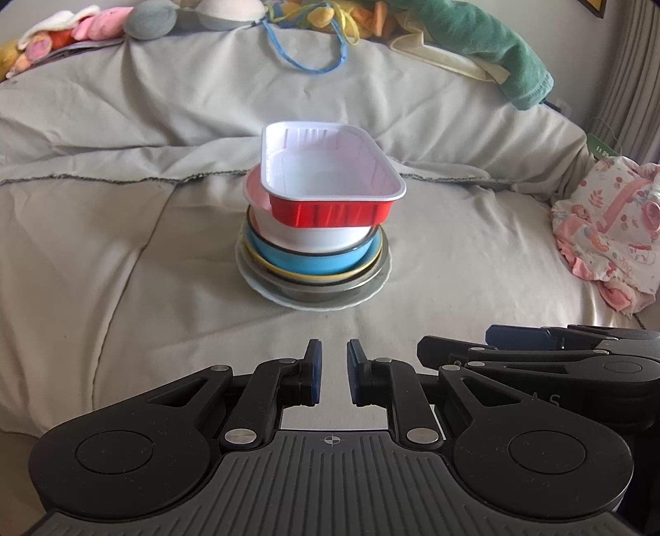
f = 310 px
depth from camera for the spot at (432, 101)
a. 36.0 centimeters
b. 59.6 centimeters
b
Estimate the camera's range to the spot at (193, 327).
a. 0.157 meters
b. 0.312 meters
b
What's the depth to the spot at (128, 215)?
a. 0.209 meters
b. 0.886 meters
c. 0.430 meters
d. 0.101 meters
c
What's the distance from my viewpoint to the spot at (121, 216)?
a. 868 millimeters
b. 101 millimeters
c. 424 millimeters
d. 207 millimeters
c
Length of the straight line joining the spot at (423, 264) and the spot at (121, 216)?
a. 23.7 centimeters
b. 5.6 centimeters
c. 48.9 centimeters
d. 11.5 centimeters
c
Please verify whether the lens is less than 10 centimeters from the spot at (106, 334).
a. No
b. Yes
a
